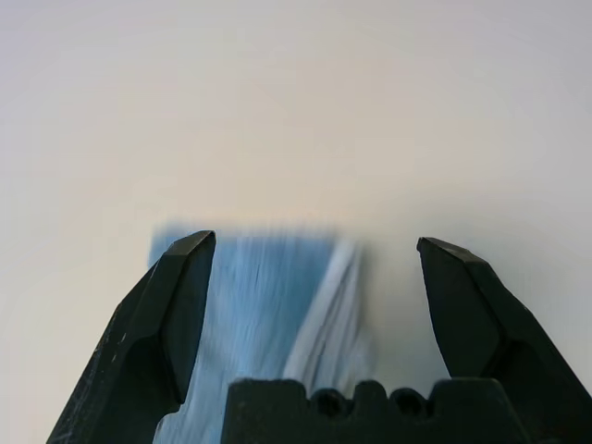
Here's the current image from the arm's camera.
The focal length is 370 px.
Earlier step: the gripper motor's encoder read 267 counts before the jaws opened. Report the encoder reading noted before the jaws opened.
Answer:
The encoder read 267 counts.
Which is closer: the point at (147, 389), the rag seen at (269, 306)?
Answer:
The point at (147, 389)
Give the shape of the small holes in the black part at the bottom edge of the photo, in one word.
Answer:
Round
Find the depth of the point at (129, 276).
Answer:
Around 8.8in
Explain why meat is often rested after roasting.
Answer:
Resting lets the juices settle so that less liquid runs out when the meat is cut.
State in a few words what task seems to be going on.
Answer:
Handling a folded blue cloth
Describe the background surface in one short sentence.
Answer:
It is a plain, pale, off-white surface.
